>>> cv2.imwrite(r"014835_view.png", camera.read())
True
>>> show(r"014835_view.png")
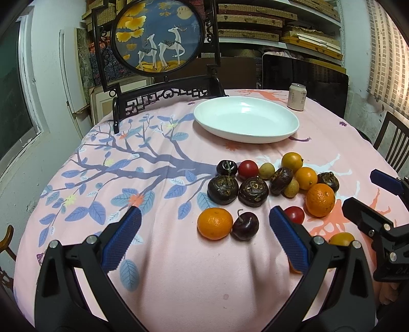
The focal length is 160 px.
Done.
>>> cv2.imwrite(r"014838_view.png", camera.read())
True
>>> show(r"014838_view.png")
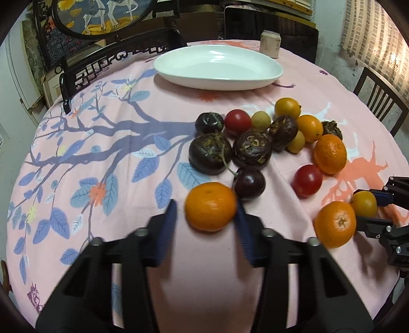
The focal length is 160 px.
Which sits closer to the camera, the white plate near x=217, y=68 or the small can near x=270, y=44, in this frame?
the white plate
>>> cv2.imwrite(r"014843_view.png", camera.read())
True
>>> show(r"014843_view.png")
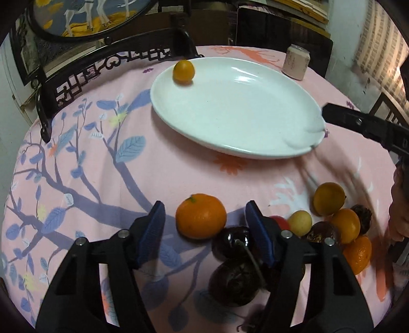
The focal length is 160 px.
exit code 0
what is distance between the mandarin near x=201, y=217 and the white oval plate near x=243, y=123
about 13.8 cm
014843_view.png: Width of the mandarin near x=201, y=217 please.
about 3.8 cm
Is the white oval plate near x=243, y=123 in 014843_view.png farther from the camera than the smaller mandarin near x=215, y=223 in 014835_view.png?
yes
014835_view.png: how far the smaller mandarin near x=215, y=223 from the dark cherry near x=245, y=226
about 3.1 cm
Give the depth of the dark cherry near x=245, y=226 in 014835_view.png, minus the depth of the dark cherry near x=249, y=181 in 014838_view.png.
3.6 cm
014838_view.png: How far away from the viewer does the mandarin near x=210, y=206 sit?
about 10.2 cm
